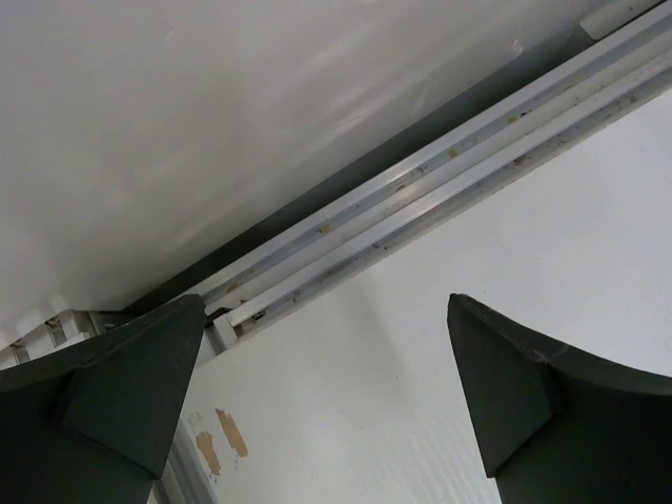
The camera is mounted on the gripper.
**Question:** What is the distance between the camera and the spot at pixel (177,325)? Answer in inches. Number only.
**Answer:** 5.0

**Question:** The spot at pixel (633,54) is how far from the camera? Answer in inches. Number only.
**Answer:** 10.2

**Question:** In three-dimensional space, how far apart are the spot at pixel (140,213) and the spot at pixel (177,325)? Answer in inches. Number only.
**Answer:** 5.4

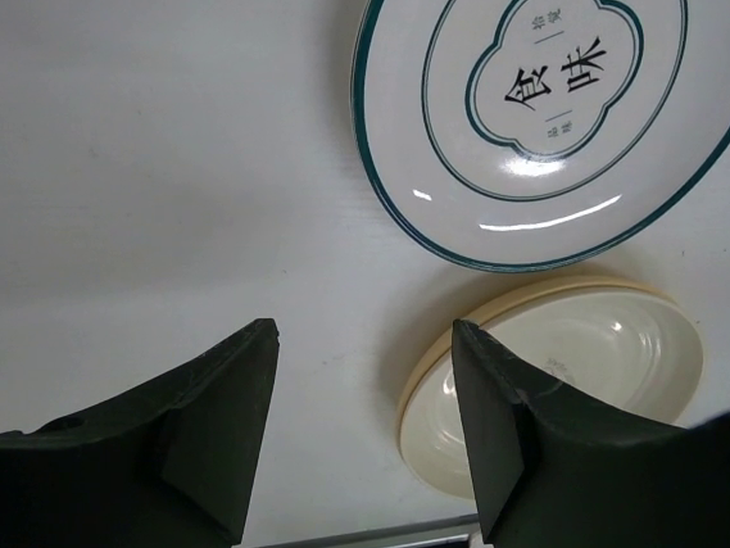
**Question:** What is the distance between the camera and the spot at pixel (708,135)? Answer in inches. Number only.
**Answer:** 9.1

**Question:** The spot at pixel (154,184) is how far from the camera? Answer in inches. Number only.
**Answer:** 8.5

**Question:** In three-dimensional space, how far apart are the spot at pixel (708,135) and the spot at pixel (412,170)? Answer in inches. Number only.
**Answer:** 5.6

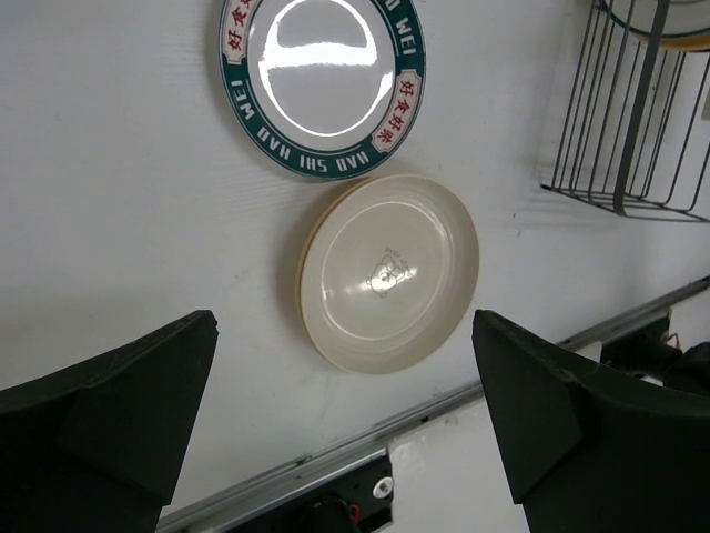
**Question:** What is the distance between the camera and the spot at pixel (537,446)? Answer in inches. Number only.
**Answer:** 3.8

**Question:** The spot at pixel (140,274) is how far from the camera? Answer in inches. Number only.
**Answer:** 12.8

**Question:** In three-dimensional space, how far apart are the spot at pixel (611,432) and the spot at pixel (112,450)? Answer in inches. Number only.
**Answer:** 3.7

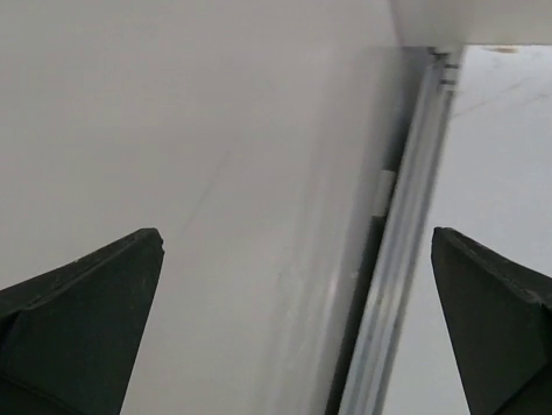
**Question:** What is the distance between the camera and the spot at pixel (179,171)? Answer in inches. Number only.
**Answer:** 11.5

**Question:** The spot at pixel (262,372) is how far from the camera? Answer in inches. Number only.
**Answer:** 17.3

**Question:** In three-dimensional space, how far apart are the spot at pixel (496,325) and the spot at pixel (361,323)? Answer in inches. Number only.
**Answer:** 21.0

